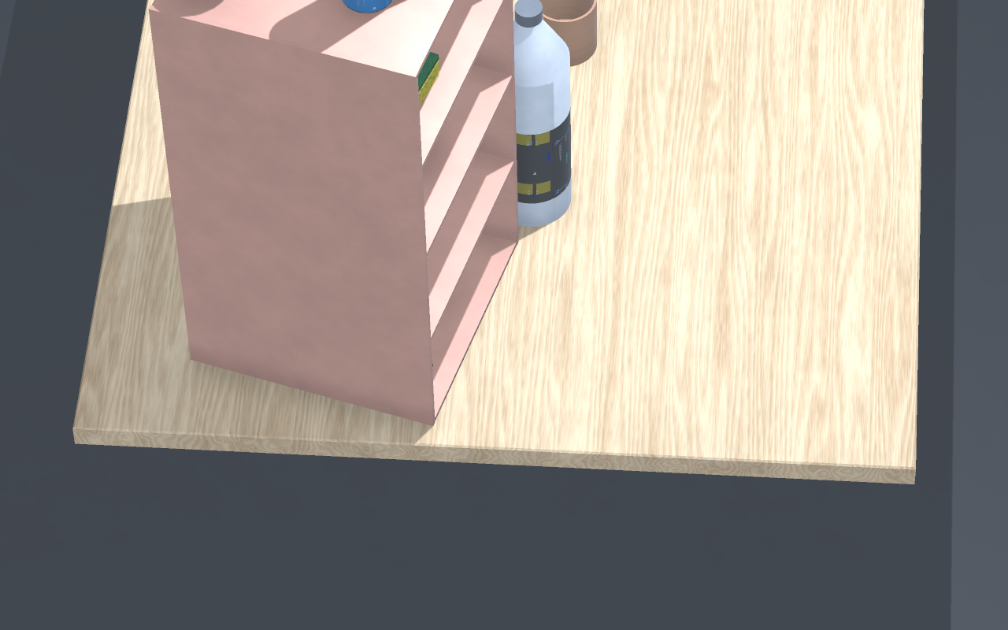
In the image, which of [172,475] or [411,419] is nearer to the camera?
[411,419]

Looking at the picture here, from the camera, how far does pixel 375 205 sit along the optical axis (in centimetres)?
436.4

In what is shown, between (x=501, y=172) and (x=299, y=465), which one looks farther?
(x=299, y=465)

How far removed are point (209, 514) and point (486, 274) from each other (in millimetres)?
778

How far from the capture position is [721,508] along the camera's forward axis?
5.37m

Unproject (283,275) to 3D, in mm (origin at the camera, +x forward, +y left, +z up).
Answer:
(4508, 232, 42)

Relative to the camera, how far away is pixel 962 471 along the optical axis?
17.704 feet

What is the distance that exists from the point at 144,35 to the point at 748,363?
84.6cm

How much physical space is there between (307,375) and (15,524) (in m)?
0.86

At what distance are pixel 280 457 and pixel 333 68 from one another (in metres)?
1.29

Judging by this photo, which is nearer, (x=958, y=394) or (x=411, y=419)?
(x=411, y=419)

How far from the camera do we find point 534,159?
470.7cm

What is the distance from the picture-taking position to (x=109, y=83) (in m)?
5.84

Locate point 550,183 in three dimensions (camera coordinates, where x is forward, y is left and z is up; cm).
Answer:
(474.5, -5.1, 14.6)

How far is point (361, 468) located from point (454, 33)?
44.18 inches

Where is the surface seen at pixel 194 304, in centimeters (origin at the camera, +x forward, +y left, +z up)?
(460.4, 33.3, 1.1)

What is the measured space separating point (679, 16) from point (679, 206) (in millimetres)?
291

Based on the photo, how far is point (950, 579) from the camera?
5292mm

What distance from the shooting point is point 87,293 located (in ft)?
18.39

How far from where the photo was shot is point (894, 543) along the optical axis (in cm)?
532.7

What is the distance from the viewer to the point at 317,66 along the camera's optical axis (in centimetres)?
422.7
